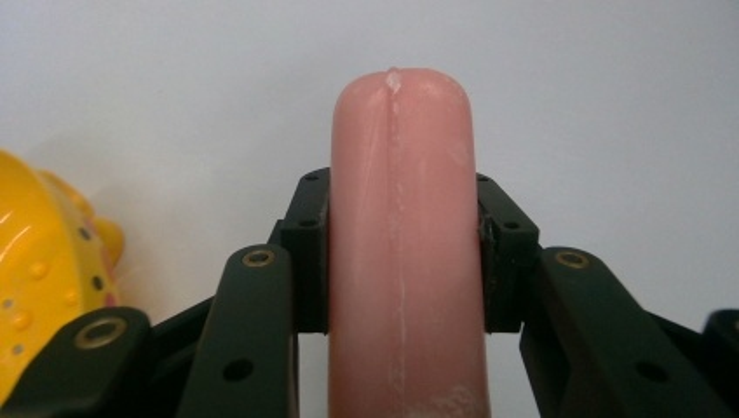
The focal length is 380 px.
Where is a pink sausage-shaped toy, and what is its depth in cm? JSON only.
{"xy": [406, 357], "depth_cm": 7.3}
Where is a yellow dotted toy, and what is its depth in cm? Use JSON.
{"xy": [49, 272], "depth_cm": 16.3}
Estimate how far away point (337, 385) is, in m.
0.078
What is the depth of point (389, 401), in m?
0.072
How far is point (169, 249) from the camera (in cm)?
18.9
